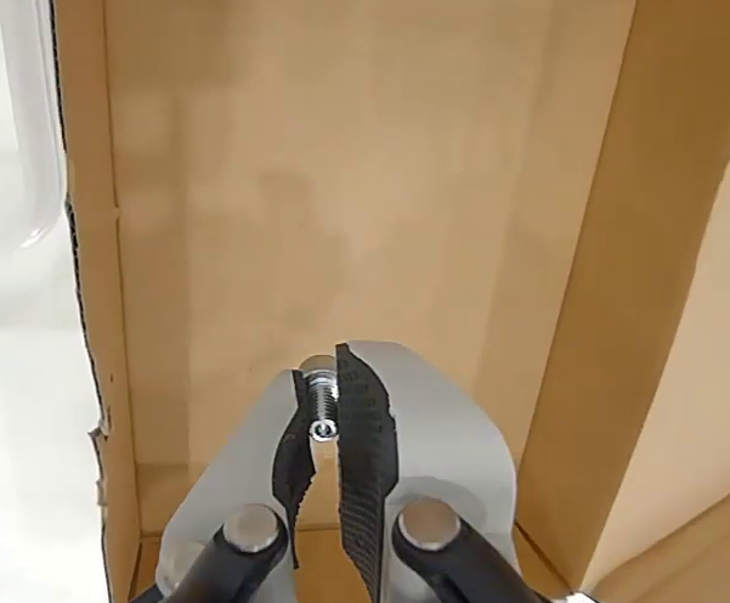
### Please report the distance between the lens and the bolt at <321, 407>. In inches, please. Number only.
4.9

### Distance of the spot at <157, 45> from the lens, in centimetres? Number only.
21.9

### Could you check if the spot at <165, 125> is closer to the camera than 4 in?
No

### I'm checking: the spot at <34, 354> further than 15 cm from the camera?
Yes

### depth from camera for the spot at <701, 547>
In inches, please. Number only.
12.6

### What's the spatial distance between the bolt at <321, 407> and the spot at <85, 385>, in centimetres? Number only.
17.3

